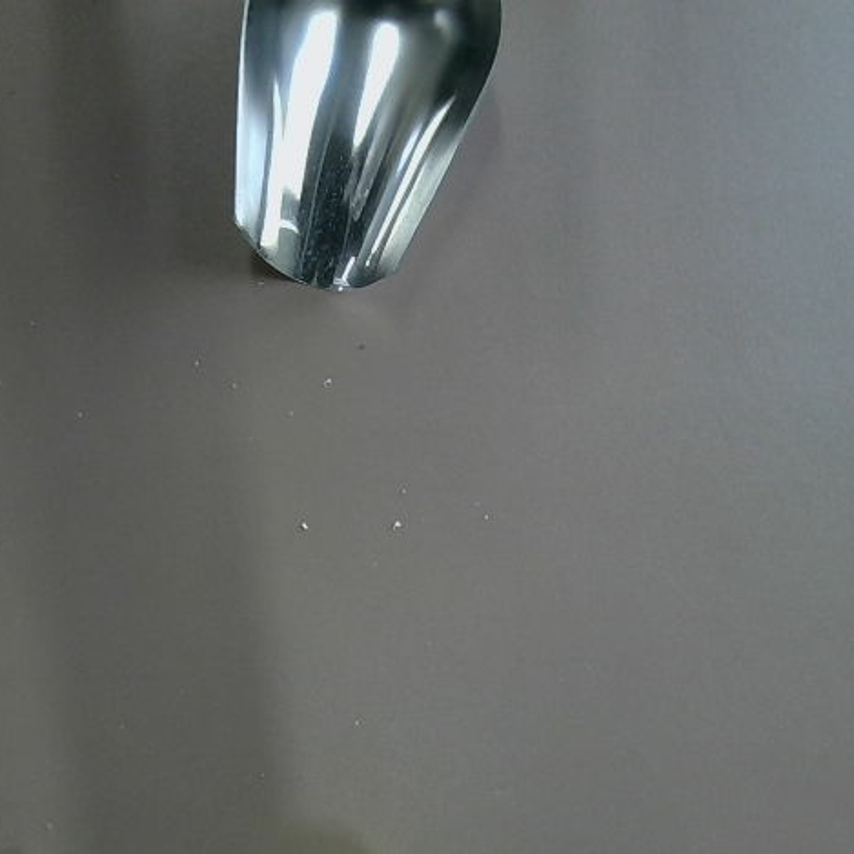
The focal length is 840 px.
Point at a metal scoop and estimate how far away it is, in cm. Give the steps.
Position in the image: (354, 139)
Endpoints: (235, 142), (457, 146)
Apparent size = sqrt((457 - 235)^2 + (146 - 142)^2) = 222 px
Real size: about 8.7 cm
Distance from the camera = focal length * real size / apparent size = 840 * 8.7 / 222 = 32.9 cm
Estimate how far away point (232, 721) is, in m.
0.363
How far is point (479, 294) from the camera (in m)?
0.356
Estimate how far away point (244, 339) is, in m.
0.358
